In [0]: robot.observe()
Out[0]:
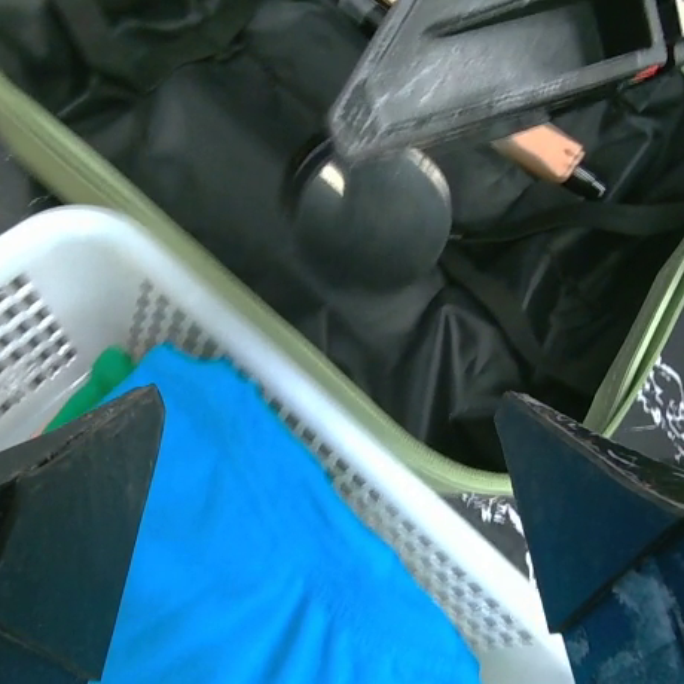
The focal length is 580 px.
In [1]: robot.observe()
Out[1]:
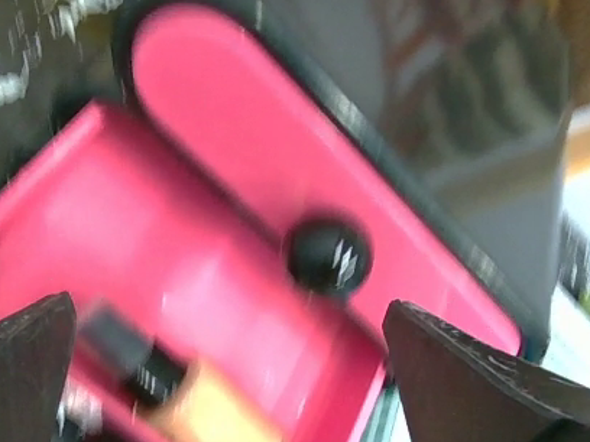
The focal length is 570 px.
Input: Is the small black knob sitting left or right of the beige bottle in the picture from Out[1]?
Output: Right.
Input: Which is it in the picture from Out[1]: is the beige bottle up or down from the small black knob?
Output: Down.
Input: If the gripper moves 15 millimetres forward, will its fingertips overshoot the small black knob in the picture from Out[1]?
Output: No.
